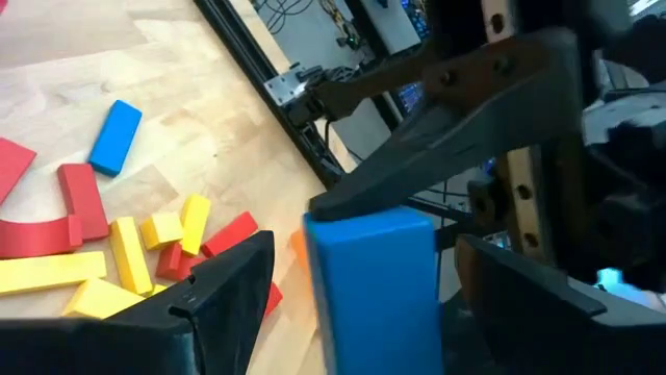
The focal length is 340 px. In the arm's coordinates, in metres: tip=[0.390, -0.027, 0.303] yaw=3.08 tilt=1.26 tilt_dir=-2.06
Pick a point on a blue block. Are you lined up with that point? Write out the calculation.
Blue block: at (369, 297)
Going straight down, the gripper lands: below the picture
Gap right in the picture ≈ -0.014 m
Gap up in the picture ≈ -0.023 m, after correcting for the viewing angle (in raw pixels, the point is above the landing spot)
Picture right, in the arm's axes = (cos(yaw), sin(yaw)) = (cos(3.08), sin(3.08)) = (-0.998, 0.062)
Picture up, in the arm's axes = (-sin(yaw), cos(yaw)) = (-0.062, -0.998)
Move = gap right · picture right + gap up · picture up = -0.014 · (-0.998, 0.062) + (-0.023) · (-0.062, -0.998) = (0.015, 0.022) m
Goal = tip + move = (0.390, -0.027) + (0.015, 0.022) = (0.405, -0.005) m
Length of the move = √(0.015² + 0.022²) = 0.027 m
Lined up (within 0.02 m)? 0.027 ≥ 0.02, so no
